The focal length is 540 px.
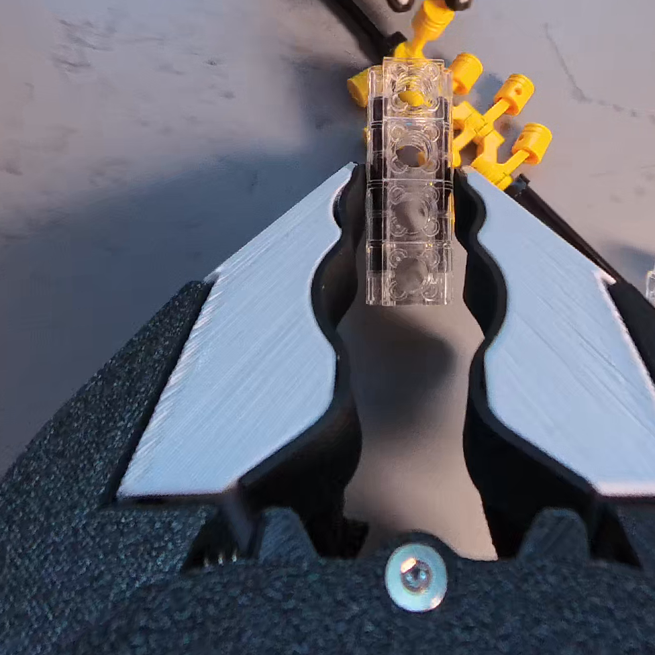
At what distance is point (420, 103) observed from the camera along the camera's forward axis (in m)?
0.132

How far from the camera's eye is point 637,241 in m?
0.158

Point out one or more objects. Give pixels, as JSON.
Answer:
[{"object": "clear studded block", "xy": [408, 186]}]

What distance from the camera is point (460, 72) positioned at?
15.1 cm

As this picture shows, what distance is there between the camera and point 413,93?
132 millimetres

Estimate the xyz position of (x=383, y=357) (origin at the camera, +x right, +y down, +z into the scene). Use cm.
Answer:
(1.8, 0.7, 15.5)

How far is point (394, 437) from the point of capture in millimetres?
153

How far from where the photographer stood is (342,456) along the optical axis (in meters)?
0.078

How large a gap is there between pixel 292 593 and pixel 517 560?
23mm

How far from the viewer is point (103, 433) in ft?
0.258

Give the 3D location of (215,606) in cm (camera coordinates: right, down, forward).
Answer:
(-0.9, 2.4, 5.7)

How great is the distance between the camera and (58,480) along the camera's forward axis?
7.5 centimetres
